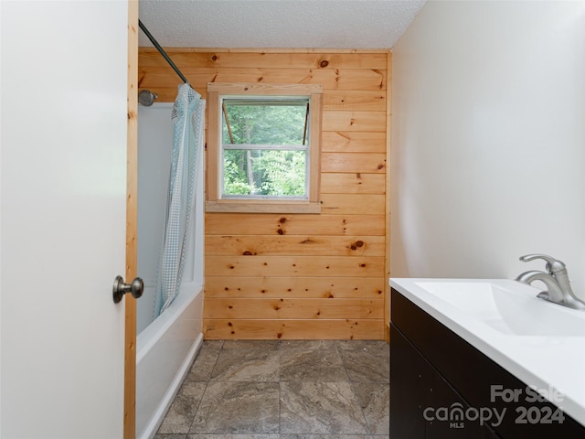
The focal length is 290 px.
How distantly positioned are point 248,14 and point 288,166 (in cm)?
110

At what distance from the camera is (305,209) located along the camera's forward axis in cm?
232

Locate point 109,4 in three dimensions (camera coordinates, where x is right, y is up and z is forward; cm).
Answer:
(-47, 56, 74)

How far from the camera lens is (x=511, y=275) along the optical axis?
1.12 metres

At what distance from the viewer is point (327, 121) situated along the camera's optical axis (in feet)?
7.64

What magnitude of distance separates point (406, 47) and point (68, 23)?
2127 millimetres

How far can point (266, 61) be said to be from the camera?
232 cm

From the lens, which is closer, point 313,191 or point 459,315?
point 459,315

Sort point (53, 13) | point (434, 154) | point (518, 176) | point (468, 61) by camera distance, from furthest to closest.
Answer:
point (434, 154)
point (468, 61)
point (518, 176)
point (53, 13)

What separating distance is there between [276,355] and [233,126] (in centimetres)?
188

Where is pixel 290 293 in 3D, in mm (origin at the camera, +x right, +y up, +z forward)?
(-19, -608, 2363)

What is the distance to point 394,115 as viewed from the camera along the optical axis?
2264 mm

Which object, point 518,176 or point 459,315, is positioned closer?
point 459,315

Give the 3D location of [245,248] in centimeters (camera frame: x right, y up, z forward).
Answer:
(-39, -24, 235)

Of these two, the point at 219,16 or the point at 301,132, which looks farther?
the point at 301,132

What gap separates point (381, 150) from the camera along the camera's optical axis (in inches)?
92.4

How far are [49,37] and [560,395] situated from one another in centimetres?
105

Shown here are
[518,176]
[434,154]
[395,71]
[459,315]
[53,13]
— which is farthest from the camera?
[395,71]

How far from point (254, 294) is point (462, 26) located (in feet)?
7.13

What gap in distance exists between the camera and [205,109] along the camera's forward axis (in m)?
2.30

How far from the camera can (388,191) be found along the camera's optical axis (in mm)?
2346

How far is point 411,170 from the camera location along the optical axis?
1975 mm

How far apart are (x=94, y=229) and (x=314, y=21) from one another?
201 cm
